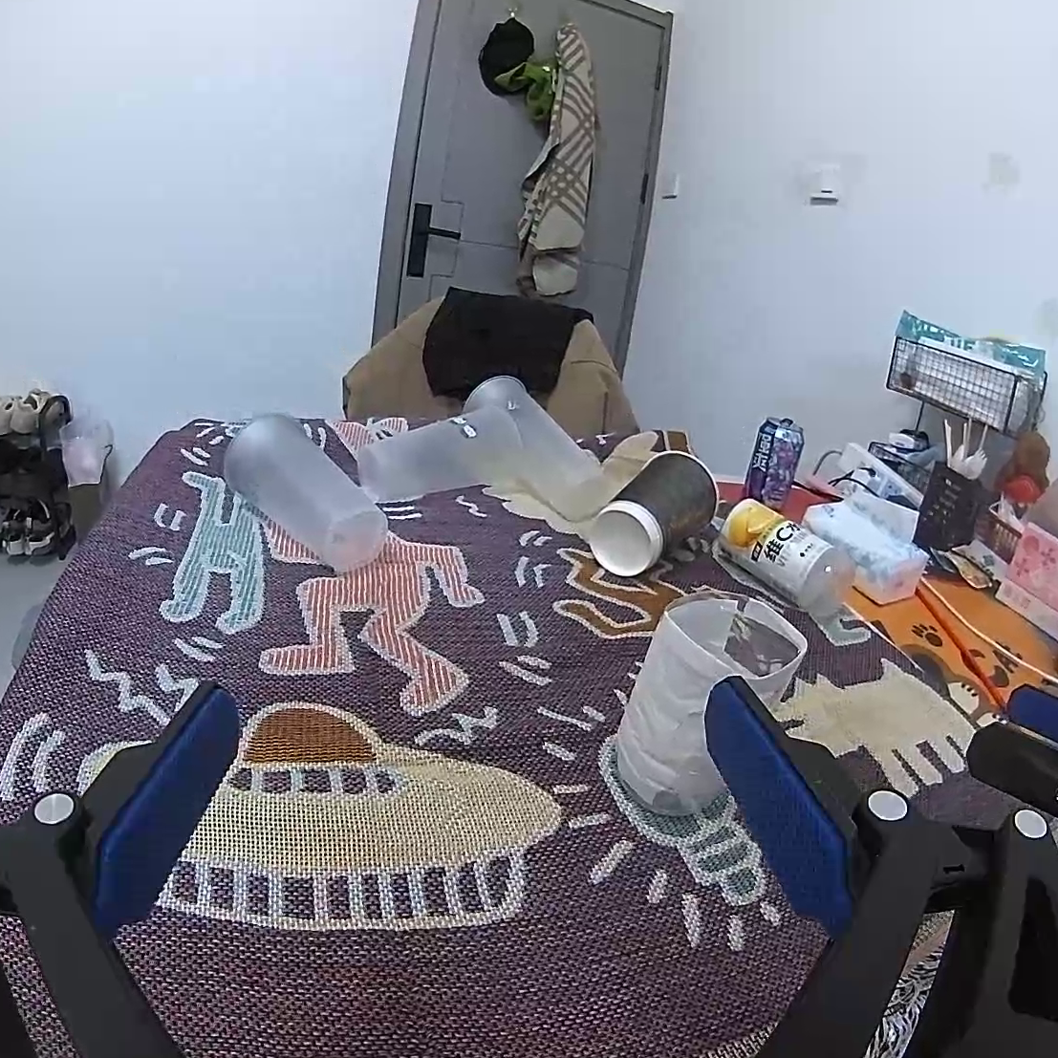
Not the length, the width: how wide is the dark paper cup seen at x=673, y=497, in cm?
6.6
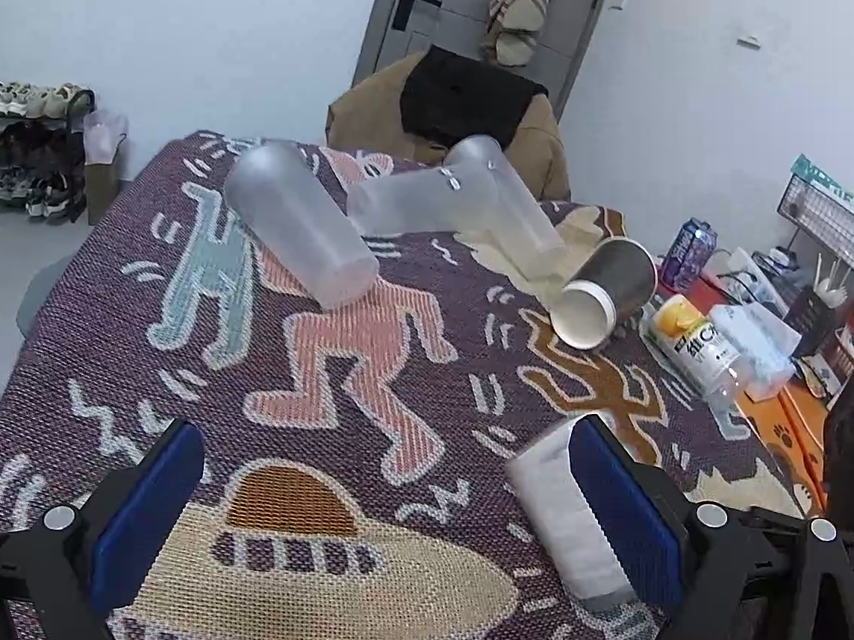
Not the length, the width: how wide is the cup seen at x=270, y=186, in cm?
6.9
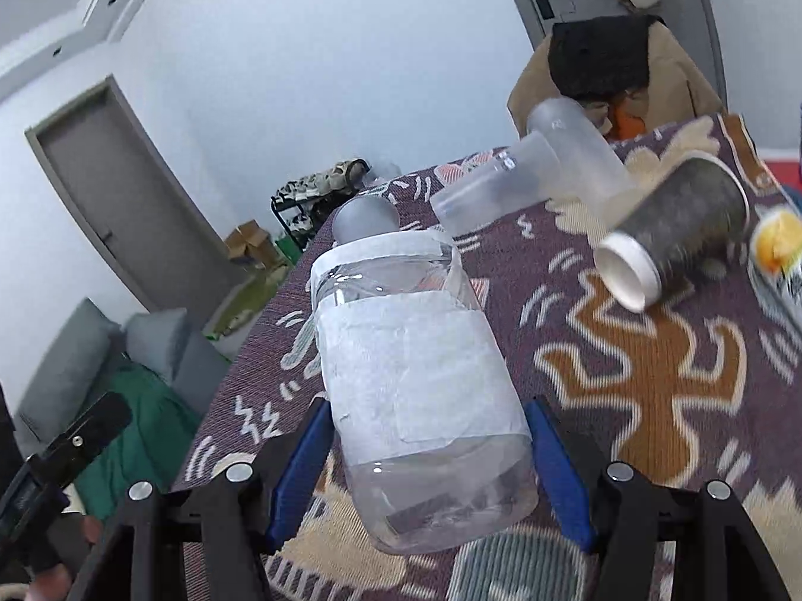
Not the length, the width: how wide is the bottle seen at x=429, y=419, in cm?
5.4
